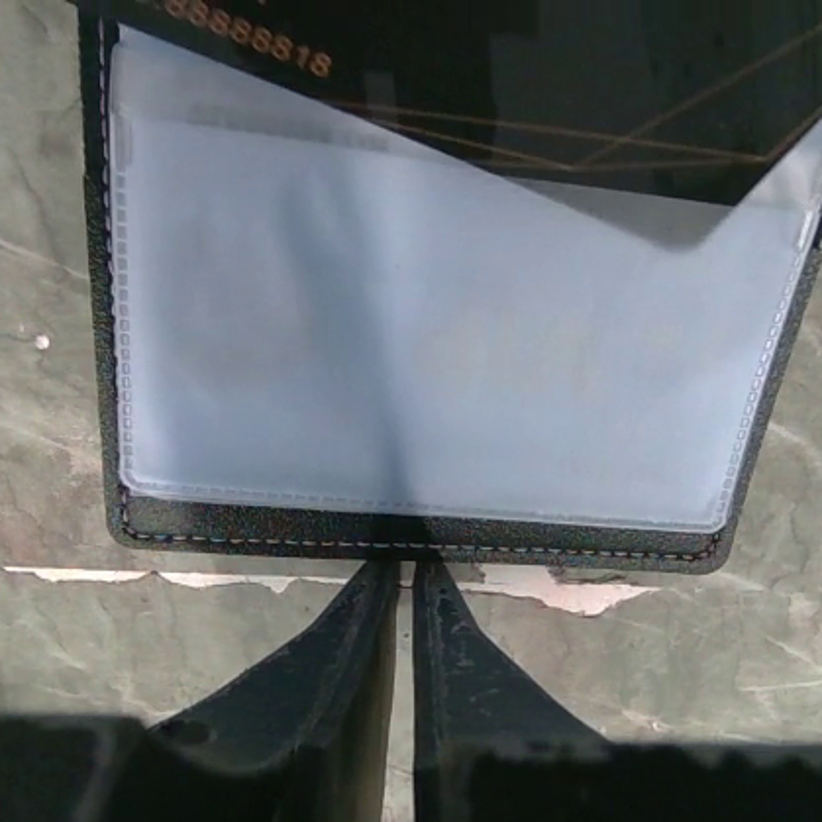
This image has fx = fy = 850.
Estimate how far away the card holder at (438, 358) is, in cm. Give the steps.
Real span ≈ 9.8 cm
Edges: (91, 280), (794, 331)
Apparent span = √((794 − 91)² + (331 − 280)²) = 705 px
Distance from the camera = focal length × real span ÷ apparent span = 850 × 9.8 ÷ 705 = 11.8 cm
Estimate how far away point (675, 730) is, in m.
0.173
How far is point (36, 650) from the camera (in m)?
0.158
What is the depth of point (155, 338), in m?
0.116
